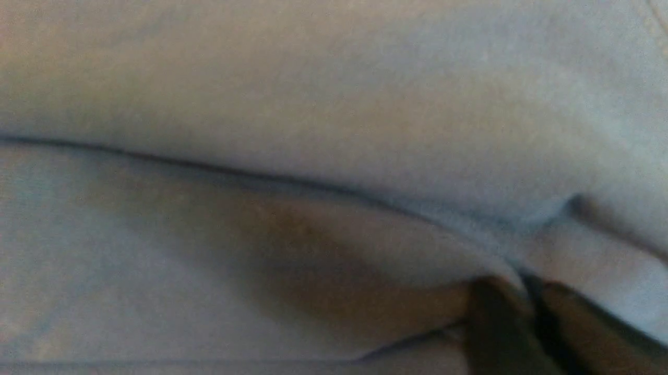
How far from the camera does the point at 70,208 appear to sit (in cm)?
12.0

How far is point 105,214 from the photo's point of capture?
120 mm

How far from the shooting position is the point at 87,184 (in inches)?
4.73

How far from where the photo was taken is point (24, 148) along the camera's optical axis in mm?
121

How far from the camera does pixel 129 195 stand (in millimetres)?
120

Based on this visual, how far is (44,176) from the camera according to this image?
12.0cm

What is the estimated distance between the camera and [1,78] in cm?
11.6

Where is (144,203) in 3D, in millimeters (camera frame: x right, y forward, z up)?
(-51, 120, -2)

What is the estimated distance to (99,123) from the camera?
116mm

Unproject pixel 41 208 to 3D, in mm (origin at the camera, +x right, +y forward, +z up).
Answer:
(-76, 119, -3)

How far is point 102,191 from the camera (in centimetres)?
12.0

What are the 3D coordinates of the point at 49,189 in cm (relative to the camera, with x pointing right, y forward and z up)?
(-7.4, 12.0, 0.2)
